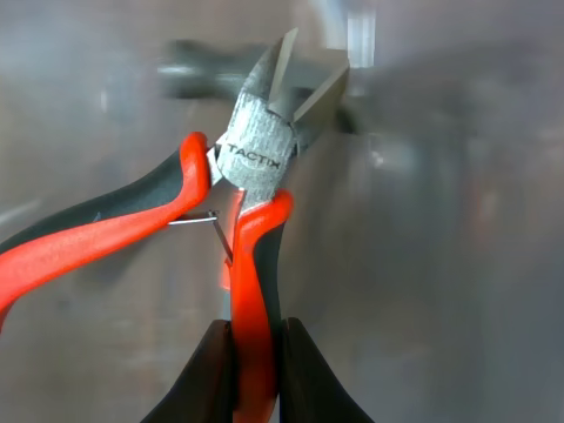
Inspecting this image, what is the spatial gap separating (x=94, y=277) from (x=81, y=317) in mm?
17

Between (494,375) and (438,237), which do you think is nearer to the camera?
(438,237)

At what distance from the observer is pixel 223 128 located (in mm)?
132

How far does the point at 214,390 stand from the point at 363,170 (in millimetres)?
111

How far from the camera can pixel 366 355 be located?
17.8 centimetres

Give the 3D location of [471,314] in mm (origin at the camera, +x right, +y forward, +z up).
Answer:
(90, 190, -49)

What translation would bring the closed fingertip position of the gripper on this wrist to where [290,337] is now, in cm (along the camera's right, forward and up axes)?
(1.0, -1.4, 0.8)

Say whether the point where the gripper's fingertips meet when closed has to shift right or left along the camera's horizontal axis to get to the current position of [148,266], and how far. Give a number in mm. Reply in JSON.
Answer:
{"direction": "left", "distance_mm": 40}

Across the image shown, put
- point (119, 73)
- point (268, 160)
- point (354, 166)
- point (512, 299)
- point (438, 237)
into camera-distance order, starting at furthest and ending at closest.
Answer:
1. point (512, 299)
2. point (438, 237)
3. point (354, 166)
4. point (119, 73)
5. point (268, 160)

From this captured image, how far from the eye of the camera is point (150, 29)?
0.384ft

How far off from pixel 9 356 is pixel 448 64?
0.197 meters

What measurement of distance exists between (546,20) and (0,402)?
0.843 feet

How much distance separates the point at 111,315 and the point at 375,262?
0.355 feet

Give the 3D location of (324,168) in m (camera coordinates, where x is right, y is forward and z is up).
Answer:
(0.016, 0.147, 0.016)

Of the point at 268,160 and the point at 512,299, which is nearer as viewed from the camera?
the point at 268,160

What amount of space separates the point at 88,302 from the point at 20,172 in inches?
2.02

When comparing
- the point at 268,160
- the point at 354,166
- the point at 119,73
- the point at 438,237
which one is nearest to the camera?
the point at 268,160

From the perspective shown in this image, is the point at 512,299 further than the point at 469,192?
Yes

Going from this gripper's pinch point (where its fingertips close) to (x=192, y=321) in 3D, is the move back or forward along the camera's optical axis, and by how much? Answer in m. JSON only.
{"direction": "forward", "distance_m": 0.053}

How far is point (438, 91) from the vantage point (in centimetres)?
15.3

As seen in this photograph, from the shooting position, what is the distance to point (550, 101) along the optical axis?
0.169 meters

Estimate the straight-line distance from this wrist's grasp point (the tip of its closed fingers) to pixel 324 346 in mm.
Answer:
83

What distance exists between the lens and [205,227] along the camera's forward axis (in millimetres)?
139

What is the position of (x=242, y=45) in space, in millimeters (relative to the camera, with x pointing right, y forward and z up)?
(-13, 127, 56)

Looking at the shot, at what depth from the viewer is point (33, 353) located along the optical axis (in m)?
0.132

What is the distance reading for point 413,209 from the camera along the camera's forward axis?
0.538ft

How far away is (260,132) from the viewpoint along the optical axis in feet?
0.265
